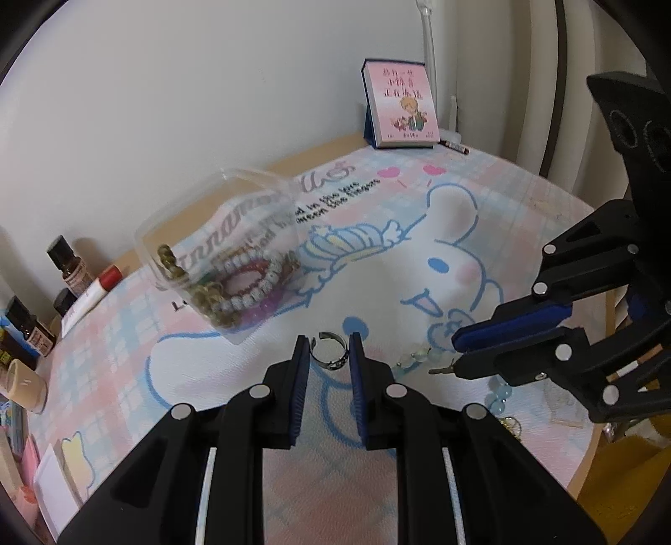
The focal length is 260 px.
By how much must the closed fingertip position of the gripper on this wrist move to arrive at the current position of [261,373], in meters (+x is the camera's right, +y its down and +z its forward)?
(-0.043, 0.021, 0.015)

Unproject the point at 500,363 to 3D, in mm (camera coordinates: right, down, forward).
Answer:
(68, 33, 84)

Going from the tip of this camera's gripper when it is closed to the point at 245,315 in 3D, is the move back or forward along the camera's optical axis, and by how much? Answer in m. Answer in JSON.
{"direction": "forward", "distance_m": 0.026}

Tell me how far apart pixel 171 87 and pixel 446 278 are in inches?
14.97

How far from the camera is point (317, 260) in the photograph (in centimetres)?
19.5

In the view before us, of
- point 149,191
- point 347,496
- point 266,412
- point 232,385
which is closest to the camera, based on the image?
point 266,412

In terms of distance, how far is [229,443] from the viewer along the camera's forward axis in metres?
0.055

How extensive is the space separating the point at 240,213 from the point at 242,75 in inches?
8.97

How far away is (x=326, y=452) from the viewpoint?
112 millimetres

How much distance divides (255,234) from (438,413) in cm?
12.0

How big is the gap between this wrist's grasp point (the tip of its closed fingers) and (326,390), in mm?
27

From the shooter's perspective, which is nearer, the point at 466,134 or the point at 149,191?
the point at 149,191

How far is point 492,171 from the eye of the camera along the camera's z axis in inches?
12.46

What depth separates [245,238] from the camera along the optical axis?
12.9 centimetres

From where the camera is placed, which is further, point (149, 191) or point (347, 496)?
point (149, 191)

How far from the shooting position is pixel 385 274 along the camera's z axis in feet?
0.613

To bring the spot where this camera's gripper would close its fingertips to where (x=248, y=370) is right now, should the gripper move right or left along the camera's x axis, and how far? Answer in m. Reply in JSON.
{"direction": "left", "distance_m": 0.051}

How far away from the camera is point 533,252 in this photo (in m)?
0.194

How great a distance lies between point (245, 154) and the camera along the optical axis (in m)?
0.341

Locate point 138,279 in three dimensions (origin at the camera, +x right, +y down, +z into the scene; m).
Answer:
(-0.201, -0.002, 0.213)

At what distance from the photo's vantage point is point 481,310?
0.161 meters

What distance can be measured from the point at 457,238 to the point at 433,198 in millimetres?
71

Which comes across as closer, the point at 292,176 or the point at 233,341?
the point at 233,341

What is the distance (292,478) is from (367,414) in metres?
0.072

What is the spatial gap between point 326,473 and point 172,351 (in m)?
0.131

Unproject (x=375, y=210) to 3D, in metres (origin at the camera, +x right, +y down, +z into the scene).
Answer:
(0.044, -0.072, 0.252)

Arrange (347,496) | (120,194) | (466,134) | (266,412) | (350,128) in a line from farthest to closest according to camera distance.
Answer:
(466,134), (350,128), (120,194), (347,496), (266,412)
